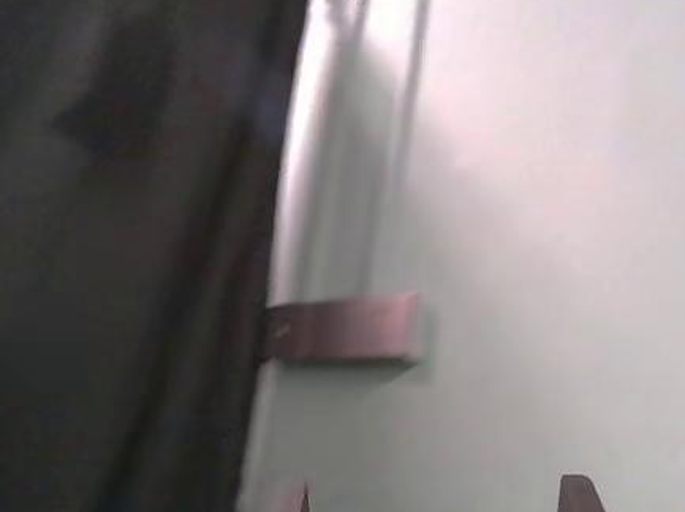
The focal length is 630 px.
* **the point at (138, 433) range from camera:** 862 millimetres
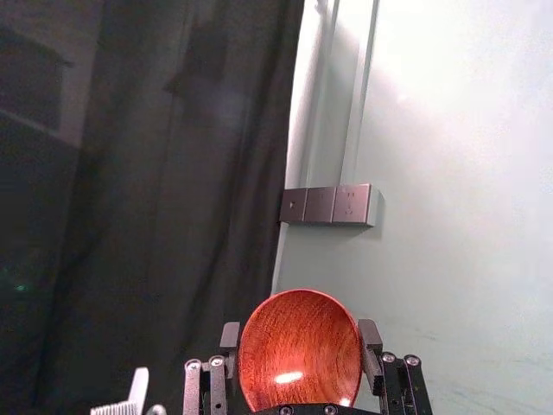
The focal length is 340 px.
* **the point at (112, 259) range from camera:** 738 millimetres
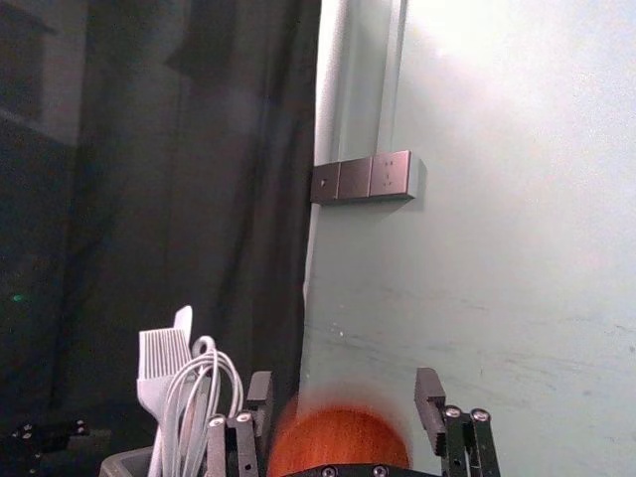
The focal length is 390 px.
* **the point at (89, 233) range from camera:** 718 millimetres
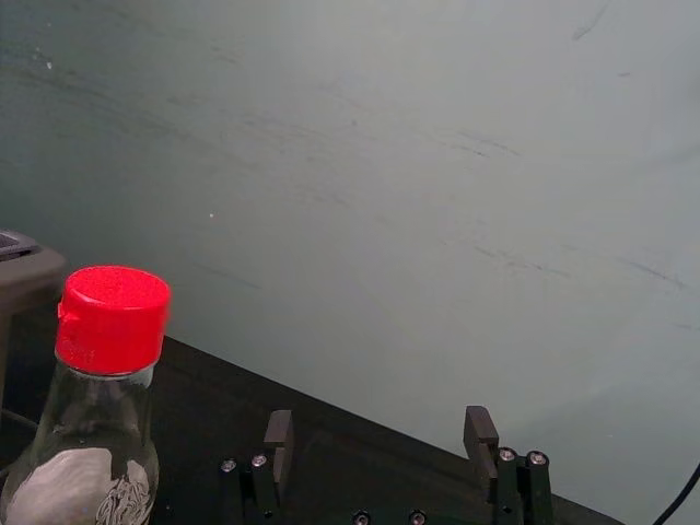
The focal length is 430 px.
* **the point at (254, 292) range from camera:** 711 millimetres
